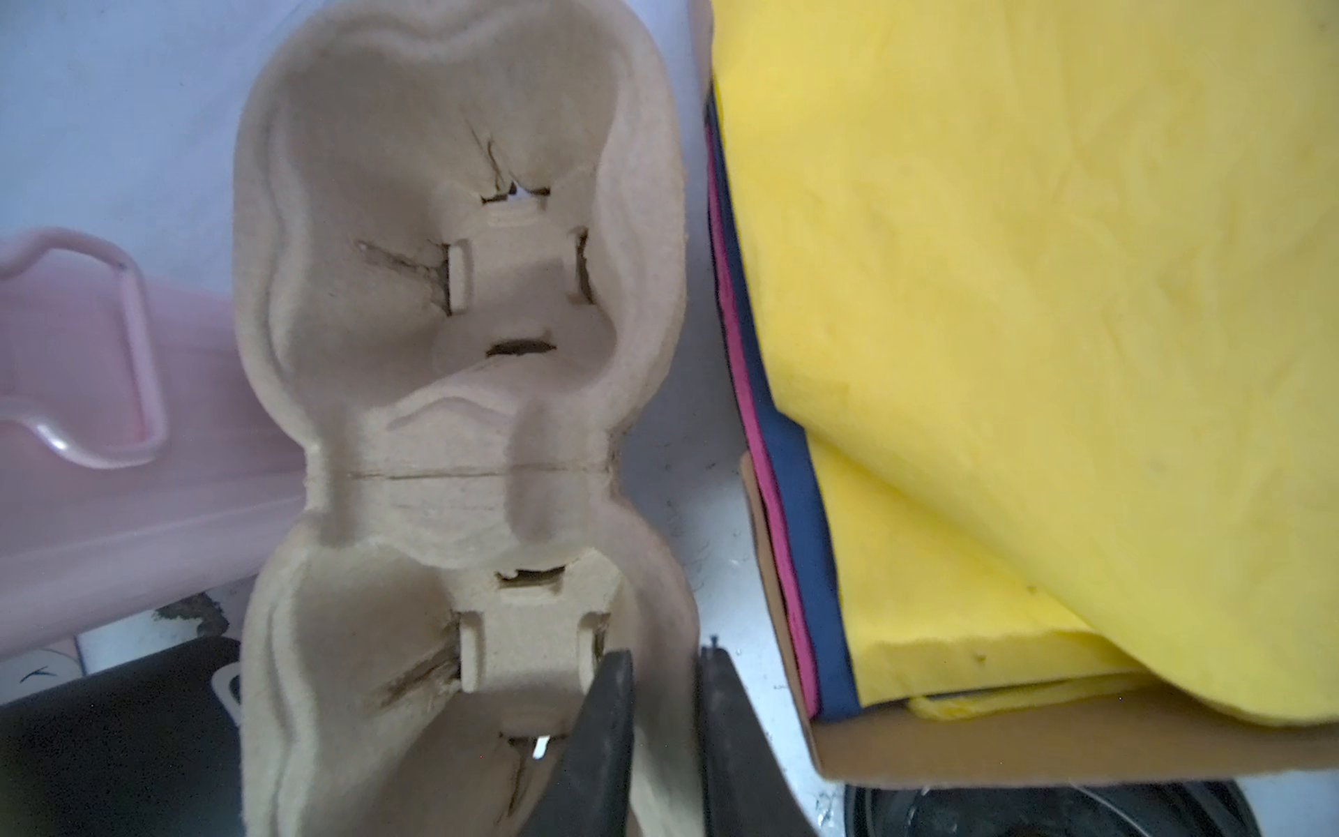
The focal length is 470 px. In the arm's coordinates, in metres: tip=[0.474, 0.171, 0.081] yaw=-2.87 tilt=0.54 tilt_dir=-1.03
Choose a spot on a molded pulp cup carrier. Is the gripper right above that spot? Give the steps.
Molded pulp cup carrier: at (464, 290)
Spot straight below the gripper: (656, 673)
Error right in the picture ~ -0.065 m
Error up in the picture ~ 0.086 m
Picture right, in the arm's axes = (cos(yaw), sin(yaw)) = (cos(-2.87), sin(-2.87)) = (-0.963, -0.268)
Picture up, in the arm's axes = (-sin(yaw), cos(yaw)) = (0.268, -0.963)
Move = error right * picture right + error up * picture up = -0.065 * (-0.963, -0.268) + 0.086 * (0.268, -0.963) = (0.086, -0.065) m
New position = tip + move = (0.474, 0.171) + (0.086, -0.065) = (0.560, 0.106) m
Length of the move = sqrt(0.086**2 + (-0.065)**2) = 0.108 m
Lined up (within 0.02 m)? 0.108 >= 0.02, so no
